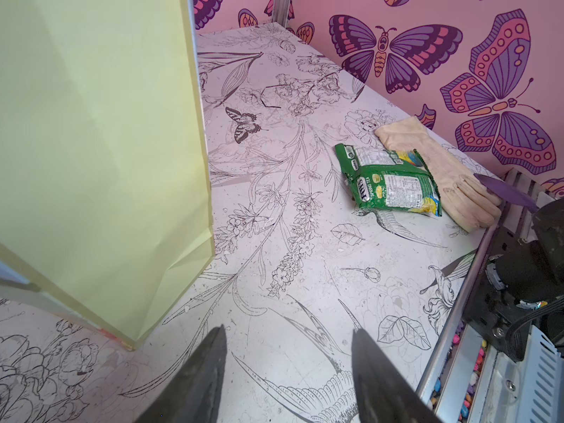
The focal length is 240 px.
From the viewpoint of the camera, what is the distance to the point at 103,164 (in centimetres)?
10.7

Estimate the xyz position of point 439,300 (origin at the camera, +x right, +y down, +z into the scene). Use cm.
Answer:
(21.0, 11.1, 30.9)

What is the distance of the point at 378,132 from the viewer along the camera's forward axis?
0.47 m

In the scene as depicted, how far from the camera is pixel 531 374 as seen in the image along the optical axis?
0.28 metres

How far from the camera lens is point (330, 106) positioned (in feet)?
1.68

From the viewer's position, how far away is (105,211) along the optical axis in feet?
0.39

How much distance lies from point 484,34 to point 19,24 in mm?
655

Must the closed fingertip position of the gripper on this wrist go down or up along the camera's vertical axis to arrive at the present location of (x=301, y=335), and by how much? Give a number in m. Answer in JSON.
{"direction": "down", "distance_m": 0.077}

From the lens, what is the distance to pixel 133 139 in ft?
0.37

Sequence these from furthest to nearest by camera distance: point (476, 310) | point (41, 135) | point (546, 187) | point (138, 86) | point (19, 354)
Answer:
point (546, 187) > point (476, 310) > point (19, 354) > point (138, 86) > point (41, 135)

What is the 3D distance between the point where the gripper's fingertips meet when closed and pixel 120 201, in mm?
105

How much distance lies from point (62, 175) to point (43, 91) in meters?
0.03

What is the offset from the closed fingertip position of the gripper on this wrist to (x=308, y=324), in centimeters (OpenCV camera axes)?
(2.7, 6.9, 17.0)

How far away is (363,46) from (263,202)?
53.4cm

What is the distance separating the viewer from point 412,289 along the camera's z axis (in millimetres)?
311

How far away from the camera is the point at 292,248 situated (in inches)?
12.26

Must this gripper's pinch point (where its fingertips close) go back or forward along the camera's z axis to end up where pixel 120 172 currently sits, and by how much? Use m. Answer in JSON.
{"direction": "forward", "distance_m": 0.020}

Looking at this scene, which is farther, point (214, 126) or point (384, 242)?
point (214, 126)

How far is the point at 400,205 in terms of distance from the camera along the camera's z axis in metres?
0.35

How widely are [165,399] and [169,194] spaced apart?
0.12m

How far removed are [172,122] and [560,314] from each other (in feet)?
1.74

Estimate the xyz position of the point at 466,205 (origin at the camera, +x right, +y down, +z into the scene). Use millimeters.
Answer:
(318, -9, 397)

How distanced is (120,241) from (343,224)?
0.910ft

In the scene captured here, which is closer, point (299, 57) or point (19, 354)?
point (19, 354)

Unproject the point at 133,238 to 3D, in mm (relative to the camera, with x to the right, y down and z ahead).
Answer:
(-89, 15, 147)

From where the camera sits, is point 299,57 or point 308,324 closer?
point 308,324

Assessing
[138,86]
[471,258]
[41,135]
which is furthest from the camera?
[471,258]
